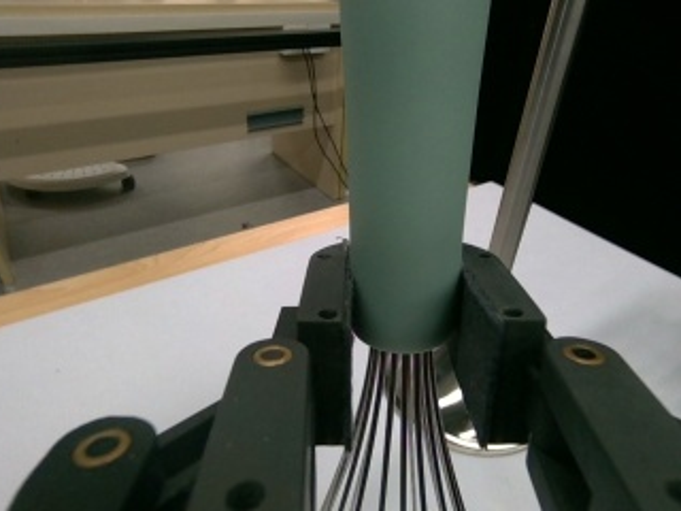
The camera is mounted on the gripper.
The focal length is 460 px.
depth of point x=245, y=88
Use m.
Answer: roughly 1.52 meters
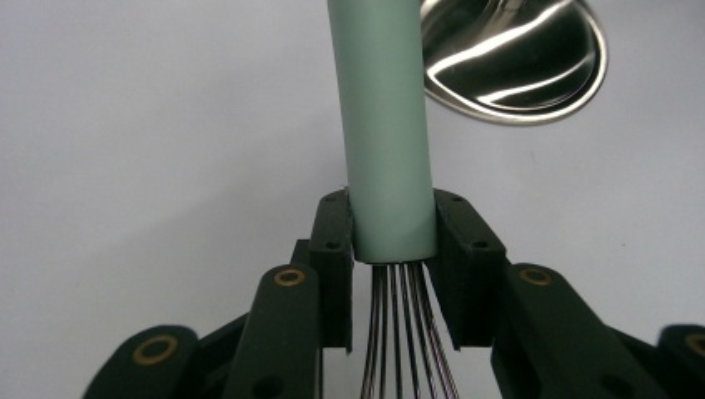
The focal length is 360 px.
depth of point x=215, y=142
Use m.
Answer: roughly 0.18 meters
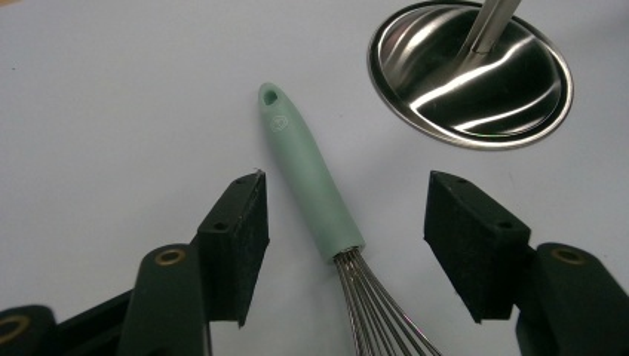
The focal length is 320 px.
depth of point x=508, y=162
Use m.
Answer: roughly 0.20 meters
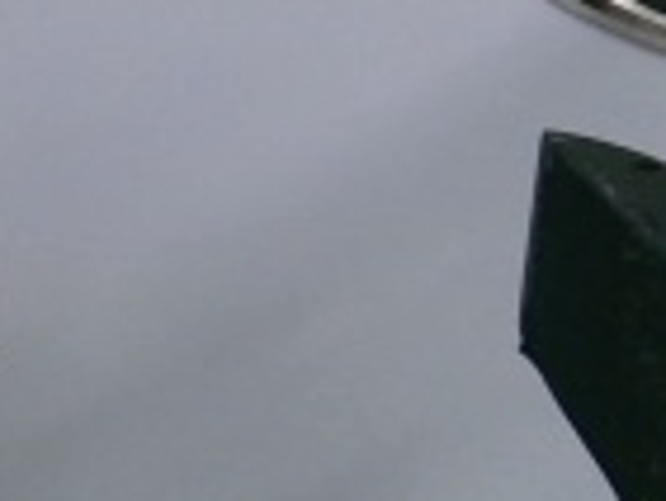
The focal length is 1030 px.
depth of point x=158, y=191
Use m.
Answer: roughly 0.22 meters
